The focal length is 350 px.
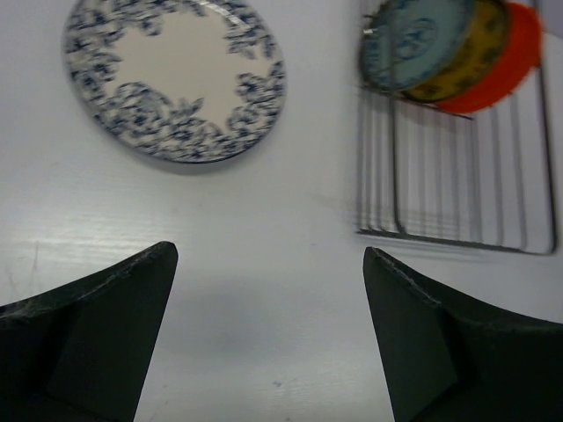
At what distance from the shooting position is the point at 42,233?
311 millimetres

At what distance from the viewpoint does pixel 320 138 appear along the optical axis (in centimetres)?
43.9

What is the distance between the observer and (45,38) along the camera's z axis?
334mm

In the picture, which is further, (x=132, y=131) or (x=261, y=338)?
(x=261, y=338)

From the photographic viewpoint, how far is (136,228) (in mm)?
342

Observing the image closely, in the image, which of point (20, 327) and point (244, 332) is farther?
point (244, 332)

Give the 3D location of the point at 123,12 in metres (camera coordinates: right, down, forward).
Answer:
(-0.163, -0.207, 0.351)

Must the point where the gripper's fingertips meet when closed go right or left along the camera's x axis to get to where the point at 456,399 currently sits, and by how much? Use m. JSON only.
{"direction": "right", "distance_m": 0.043}

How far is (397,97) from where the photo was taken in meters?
0.496

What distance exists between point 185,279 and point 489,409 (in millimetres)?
322

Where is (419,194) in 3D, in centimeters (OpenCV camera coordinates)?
(19.5, -2.8, 48.9)

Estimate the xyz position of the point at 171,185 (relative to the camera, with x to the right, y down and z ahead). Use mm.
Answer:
(-115, -30, 361)

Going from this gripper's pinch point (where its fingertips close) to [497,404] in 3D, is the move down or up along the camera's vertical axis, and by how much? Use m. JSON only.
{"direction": "down", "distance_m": 0.017}

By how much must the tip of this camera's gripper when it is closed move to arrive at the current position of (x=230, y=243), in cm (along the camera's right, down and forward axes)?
(-4.9, 1.5, 22.7)

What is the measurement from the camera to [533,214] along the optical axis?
582mm

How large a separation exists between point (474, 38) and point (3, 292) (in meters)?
0.555

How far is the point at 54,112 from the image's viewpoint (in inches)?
12.91

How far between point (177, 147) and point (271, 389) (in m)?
0.274

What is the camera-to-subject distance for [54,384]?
7.3cm

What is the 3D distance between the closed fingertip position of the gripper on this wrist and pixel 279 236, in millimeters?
250

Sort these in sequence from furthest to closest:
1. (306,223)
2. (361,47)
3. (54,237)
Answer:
(361,47) → (306,223) → (54,237)

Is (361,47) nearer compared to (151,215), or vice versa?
(151,215)

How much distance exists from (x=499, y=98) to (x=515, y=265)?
0.273m

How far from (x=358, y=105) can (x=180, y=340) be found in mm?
365

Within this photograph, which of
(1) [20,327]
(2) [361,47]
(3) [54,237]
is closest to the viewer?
(1) [20,327]

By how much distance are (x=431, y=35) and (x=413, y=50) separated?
25mm

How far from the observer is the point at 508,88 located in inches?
16.74
